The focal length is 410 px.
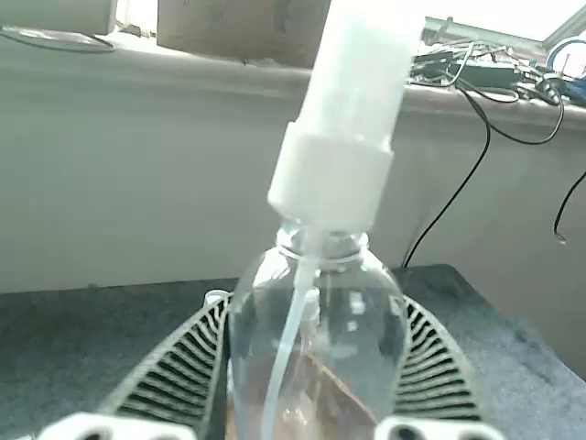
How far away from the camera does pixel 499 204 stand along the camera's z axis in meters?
0.62

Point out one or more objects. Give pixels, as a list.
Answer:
- clear bottle (348,330)

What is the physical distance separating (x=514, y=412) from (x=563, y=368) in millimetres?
112

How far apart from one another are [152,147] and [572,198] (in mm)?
633

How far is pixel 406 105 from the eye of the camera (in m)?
0.47

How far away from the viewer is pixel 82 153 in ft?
1.35

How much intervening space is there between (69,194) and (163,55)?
17.8cm

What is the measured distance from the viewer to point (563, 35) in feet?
3.42

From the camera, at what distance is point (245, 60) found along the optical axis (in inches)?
16.27

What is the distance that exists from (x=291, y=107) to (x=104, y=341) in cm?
30.4

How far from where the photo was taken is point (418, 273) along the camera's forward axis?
24.01 inches

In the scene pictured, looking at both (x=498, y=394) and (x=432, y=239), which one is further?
(x=432, y=239)

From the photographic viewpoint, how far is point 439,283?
59.0cm

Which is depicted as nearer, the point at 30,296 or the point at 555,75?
the point at 30,296

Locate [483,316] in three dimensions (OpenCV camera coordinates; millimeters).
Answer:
(232, 124, 535)

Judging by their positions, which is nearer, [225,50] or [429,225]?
[225,50]

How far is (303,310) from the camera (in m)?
0.10

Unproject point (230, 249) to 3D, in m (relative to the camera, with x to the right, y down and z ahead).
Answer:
(-0.092, 0.037, 0.516)
